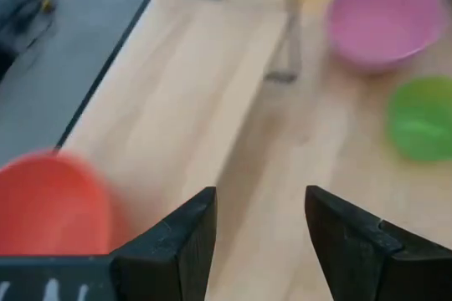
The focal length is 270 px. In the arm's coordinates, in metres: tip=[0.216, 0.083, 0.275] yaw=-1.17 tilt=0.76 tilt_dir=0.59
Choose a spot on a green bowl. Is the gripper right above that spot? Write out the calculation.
Green bowl: pixel (441, 120)
Where the gripper would land: (284, 246)
Error right in the picture ≈ 0.227 m
Error up in the picture ≈ 0.160 m
Picture right, in the arm's axes = (cos(yaw), sin(yaw)) = (cos(-1.17), sin(-1.17)) = (0.390, -0.921)
Picture up, in the arm's axes = (-sin(yaw), cos(yaw)) = (0.921, 0.390)
Move = error right × picture right + error up × picture up = 0.227 × (0.390, -0.921) + 0.160 × (0.921, 0.390) = (0.236, -0.147) m
Goal = tip + move = (0.216, 0.083) + (0.236, -0.147) = (0.452, -0.064) m
Distance to move = √(0.236² + (-0.147)²) = 0.278 m
Lined up (within 0.02 m)? 0.278 ≥ 0.02, so no
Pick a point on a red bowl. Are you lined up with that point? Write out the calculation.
Red bowl: pixel (39, 207)
Where the gripper would land: (284, 246)
Error right in the picture ≈ -0.241 m
Error up in the picture ≈ 0.031 m
Picture right, in the arm's axes = (cos(yaw), sin(yaw)) = (cos(-1.17), sin(-1.17)) = (0.390, -0.921)
Picture up, in the arm's axes = (-sin(yaw), cos(yaw)) = (0.921, 0.390)
Move = error right × picture right + error up × picture up = -0.241 × (0.390, -0.921) + 0.031 × (0.921, 0.390) = (-0.065, 0.234) m
Goal = tip + move = (0.216, 0.083) + (-0.065, 0.234) = (0.151, 0.317) m
Distance to move = √((-0.065)² + 0.234²) = 0.243 m
Lined up (within 0.02 m)? 0.243 ≥ 0.02, so no
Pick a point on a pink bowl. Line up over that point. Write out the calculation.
Pink bowl: pixel (382, 29)
Where the gripper would land: (284, 246)
Error right in the picture ≈ 0.173 m
Error up in the picture ≈ 0.314 m
Picture right, in the arm's axes = (cos(yaw), sin(yaw)) = (cos(-1.17), sin(-1.17)) = (0.390, -0.921)
Picture up, in the arm's axes = (-sin(yaw), cos(yaw)) = (0.921, 0.390)
Move = error right × picture right + error up × picture up = 0.173 × (0.390, -0.921) + 0.314 × (0.921, 0.390) = (0.357, -0.037) m
Goal = tip + move = (0.216, 0.083) + (0.357, -0.037) = (0.573, 0.046) m
Distance to move = √(0.357² + (-0.037)²) = 0.359 m
Lined up before the move (within 0.02 m)? 0.359 ≥ 0.02, so no
